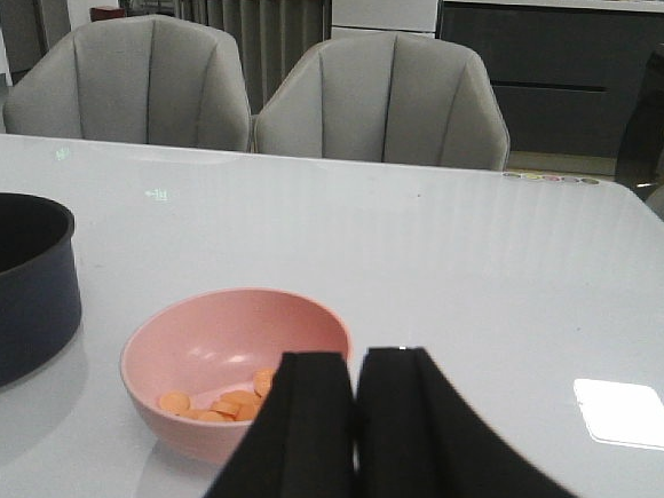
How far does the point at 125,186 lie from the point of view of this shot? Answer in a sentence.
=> The point at 125,186 sits 75.3 cm from the camera.
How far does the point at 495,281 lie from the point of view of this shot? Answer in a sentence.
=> The point at 495,281 sits 54.5 cm from the camera.
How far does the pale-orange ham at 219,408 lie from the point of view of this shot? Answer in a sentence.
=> The pale-orange ham at 219,408 sits 35.4 cm from the camera.
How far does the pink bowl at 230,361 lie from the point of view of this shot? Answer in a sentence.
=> The pink bowl at 230,361 sits 40.7 cm from the camera.
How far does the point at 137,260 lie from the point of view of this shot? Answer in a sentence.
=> The point at 137,260 sits 56.6 cm from the camera.
